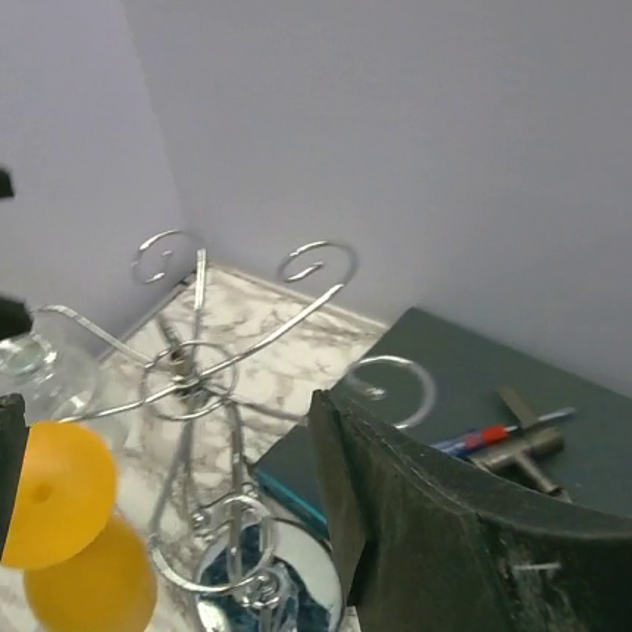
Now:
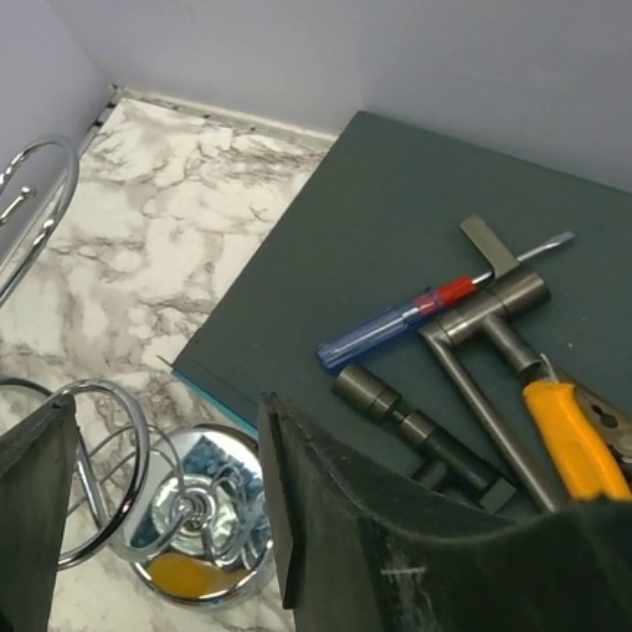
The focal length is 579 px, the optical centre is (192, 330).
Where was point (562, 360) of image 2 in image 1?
[574, 494]
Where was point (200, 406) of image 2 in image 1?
[269, 505]
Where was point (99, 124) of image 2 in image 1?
[185, 283]
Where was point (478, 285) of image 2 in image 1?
[509, 433]
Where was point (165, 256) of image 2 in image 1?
[241, 387]
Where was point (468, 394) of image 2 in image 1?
hidden
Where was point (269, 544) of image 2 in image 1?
[333, 623]
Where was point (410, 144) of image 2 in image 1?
[451, 334]
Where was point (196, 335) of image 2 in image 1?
[278, 443]
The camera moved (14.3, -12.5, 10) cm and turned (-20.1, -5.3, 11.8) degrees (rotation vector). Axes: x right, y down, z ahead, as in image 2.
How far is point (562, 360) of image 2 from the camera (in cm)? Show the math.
Same point in image 1: (574, 494)
Lens distortion: small
Without the rotation = (574, 494) rotated by (20.1, 5.3, -11.8) degrees = (656, 201)
Disparity in y = 201 − 360 = -159 px
Pixels from centre = 201 − 330 = -129 px
Depth = (focal length × move down − pixels from centre × move ahead) ÷ disparity = (579 × (-12.5) − (-129) × 10) ÷ (-159) = (-7237.5 − (-1290)) ÷ (-159) = -5947.5 ÷ (-159) = 37.4 cm
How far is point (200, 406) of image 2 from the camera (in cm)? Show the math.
Same point in image 1: (269, 505)
Lens distortion: small
Without the rotation = (269, 505) rotated by (20.1, 5.3, -11.8) degrees = (334, 275)
Disparity in x = 334 − 200 = 134 px
Pixels from centre = 334 − 192 = 142 px
Depth = (focal length × move right − pixels from centre × move ahead) ÷ disparity = (579 × 14.3 − 142 × 10) ÷ 134 = (8279.7 − 1420) ÷ 134 = 6859.7 ÷ 134 = 51.2 cm
